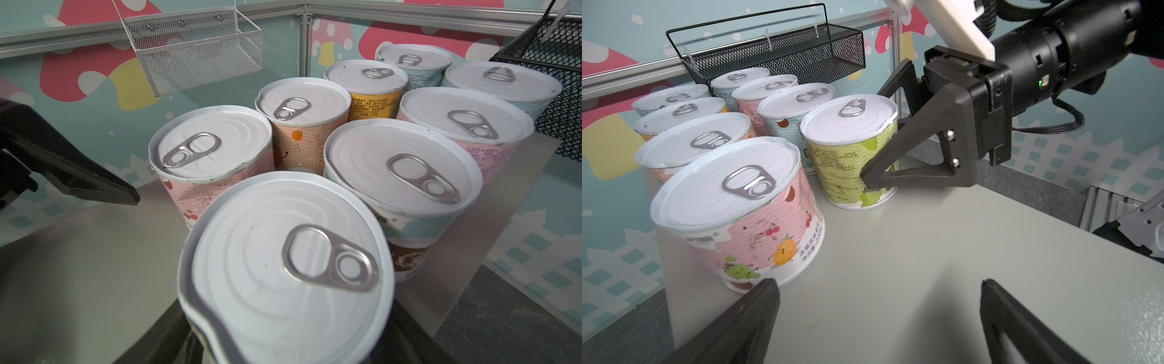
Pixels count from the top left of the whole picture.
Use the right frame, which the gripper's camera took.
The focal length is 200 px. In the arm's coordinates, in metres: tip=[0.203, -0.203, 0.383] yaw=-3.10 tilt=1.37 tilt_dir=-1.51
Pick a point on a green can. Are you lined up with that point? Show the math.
Green can: at (840, 158)
Spot straight below the gripper: (880, 316)
Gap right in the image: about -0.021 m
Gap up in the image: about 0.073 m
Image right, in the arm's axes = (cos(yaw), sin(yaw)) = (cos(-3.10), sin(-3.10)) = (-0.999, -0.042)
Image up, in the arm's axes = (-sin(yaw), cos(yaw)) = (0.042, -0.999)
Move = gap right * image right + gap up * image up = -0.021 * (-0.999, -0.042) + 0.073 * (0.042, -0.999) = (0.024, -0.072) m
New position = tip + move = (0.203, -0.203) + (0.024, -0.072) = (0.227, -0.275) m
Distance to move = sqrt(0.024^2 + (-0.072)^2) = 0.076 m
Lined up (within 0.02 m)? 0.076 >= 0.02, so no
